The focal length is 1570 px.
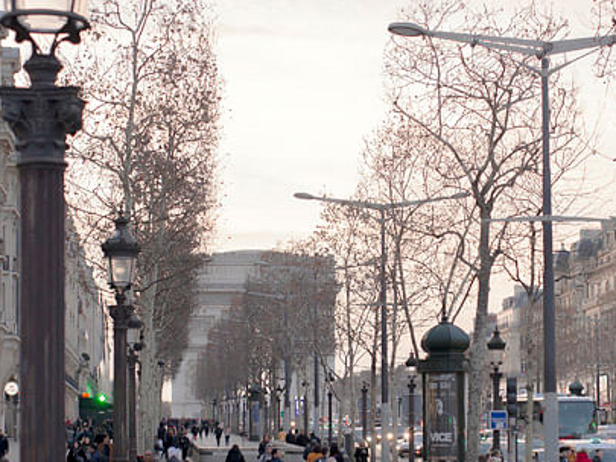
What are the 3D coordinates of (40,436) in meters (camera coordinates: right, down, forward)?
(-1.14, 0.88, 6.78)

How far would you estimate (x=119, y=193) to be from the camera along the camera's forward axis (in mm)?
52603

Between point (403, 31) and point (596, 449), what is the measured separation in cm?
2288

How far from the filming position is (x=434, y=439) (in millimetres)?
32627

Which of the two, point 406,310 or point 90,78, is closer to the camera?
point 90,78

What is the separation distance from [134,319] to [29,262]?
21396 millimetres

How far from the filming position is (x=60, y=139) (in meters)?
7.10

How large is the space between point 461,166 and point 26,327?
4102 cm

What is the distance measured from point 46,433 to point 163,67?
1631 inches

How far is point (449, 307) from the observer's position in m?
58.9

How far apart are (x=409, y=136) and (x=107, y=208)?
10351 mm

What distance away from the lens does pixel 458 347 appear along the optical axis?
31307 mm

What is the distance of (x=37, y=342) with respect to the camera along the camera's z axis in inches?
268

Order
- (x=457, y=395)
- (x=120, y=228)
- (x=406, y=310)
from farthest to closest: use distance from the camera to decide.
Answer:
1. (x=406, y=310)
2. (x=457, y=395)
3. (x=120, y=228)

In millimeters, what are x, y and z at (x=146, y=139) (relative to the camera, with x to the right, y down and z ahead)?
(-4934, -2825, 48386)

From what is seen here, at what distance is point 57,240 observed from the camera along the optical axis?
6.96m

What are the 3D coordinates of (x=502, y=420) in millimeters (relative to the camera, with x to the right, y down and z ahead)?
(7048, 6858, 56472)

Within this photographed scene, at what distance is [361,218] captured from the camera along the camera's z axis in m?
63.2

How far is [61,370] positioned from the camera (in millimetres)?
6843

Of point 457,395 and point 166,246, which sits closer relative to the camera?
point 457,395

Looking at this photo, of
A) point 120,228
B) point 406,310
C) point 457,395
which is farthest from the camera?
point 406,310

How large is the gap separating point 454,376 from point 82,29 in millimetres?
25195

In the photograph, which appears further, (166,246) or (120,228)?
(166,246)
